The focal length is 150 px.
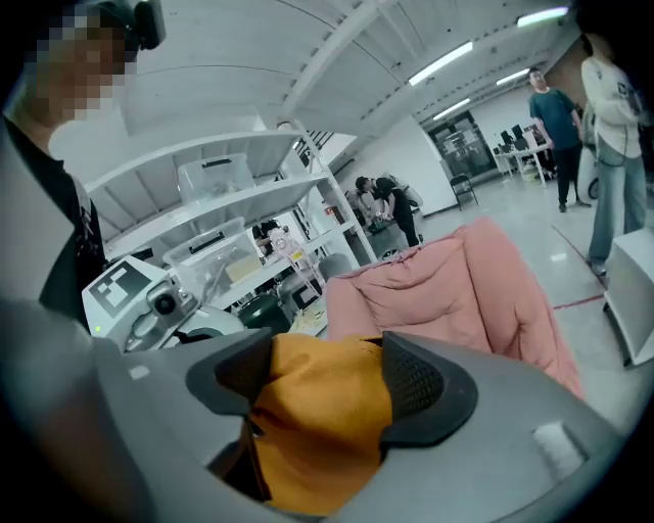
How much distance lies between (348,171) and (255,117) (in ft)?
12.260

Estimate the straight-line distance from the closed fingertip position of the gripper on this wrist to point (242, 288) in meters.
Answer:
0.673

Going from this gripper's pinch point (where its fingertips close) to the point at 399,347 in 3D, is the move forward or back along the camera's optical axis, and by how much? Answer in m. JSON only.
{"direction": "back", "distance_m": 0.040}

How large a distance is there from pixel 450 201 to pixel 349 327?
4.512 m

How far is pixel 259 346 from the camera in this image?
0.216 feet

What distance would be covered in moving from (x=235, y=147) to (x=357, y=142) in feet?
12.304

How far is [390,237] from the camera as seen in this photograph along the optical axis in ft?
13.767

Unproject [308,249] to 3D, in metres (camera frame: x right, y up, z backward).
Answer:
(-0.118, 0.025, -0.886)

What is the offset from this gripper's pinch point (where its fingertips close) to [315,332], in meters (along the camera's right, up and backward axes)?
(-0.067, -0.383, -0.696)

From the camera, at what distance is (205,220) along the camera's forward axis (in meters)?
0.681

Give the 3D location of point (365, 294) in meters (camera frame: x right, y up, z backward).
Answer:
(0.132, -0.146, -0.537)

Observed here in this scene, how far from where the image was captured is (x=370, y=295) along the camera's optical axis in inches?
20.50

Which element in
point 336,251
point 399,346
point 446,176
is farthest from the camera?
point 446,176

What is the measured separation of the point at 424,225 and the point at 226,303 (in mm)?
4102

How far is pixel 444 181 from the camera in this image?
3228 mm

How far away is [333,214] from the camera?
3.970ft

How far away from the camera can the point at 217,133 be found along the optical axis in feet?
4.044

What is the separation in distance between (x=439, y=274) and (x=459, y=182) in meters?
3.923

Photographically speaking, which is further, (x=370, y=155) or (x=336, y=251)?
(x=370, y=155)

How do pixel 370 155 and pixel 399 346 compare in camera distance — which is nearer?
pixel 399 346

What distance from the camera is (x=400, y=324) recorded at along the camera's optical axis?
470 mm

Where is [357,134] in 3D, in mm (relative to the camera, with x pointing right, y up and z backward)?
(633, 2653, -2891)

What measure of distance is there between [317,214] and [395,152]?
372.2 cm

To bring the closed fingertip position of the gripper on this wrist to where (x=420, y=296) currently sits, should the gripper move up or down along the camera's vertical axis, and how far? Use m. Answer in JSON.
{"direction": "down", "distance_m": 0.082}

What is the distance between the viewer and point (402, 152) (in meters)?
3.520

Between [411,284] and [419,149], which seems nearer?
[411,284]

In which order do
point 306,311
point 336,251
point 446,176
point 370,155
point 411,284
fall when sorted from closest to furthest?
1. point 411,284
2. point 306,311
3. point 336,251
4. point 446,176
5. point 370,155
